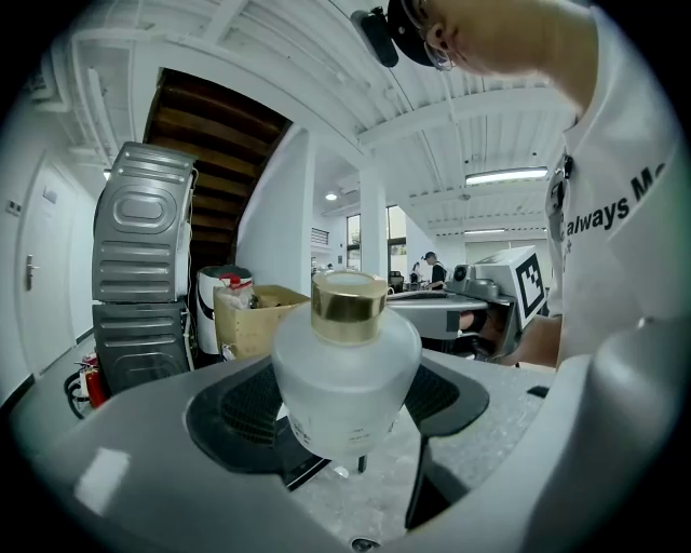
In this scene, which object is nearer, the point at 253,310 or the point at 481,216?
the point at 253,310

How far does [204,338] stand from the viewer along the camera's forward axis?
1.191 m

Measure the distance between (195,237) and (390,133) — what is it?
8.673 ft

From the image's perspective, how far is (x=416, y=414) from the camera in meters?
0.086

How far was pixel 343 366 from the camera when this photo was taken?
68 millimetres

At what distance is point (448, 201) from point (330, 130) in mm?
2667

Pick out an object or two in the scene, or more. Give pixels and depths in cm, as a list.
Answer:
- bottle (346, 373): 6.7 cm

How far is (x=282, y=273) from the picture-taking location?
1379 millimetres

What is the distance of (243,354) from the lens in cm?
66.4

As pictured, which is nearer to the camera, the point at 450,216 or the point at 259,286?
the point at 259,286

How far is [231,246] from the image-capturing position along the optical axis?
2.318 m

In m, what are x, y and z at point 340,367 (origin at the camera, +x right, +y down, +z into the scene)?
(-0.002, 0.043, 0.068)

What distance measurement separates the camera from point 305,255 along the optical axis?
1247 millimetres

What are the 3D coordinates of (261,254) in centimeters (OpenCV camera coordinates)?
(-92.3, -22.1, 167.3)

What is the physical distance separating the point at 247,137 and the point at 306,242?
4.093 feet

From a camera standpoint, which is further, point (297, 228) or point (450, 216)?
point (450, 216)

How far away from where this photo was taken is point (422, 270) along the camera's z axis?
5.648 metres

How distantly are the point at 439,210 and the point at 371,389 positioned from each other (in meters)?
4.628
